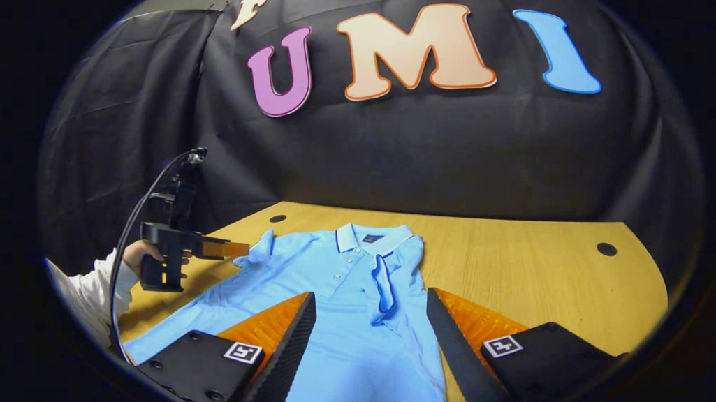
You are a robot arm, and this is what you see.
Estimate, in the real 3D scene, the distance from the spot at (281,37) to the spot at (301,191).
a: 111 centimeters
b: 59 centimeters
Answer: b
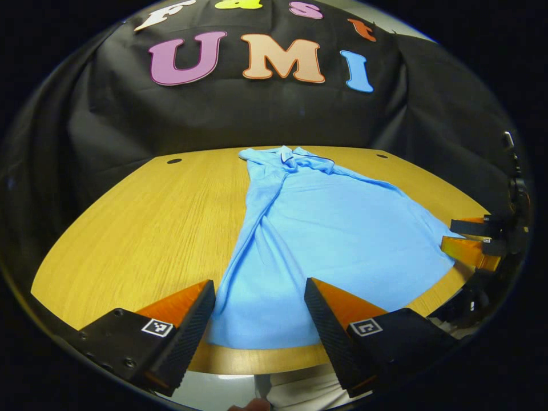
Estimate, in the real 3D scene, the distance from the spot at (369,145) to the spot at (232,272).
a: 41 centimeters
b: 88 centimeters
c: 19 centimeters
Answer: b
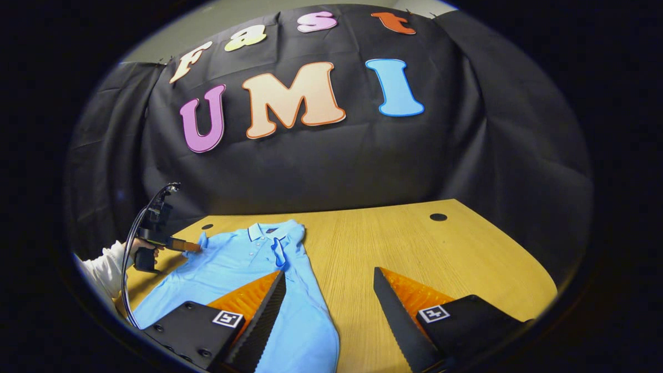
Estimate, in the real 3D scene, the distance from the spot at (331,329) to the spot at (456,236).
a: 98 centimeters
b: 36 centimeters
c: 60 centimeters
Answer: b
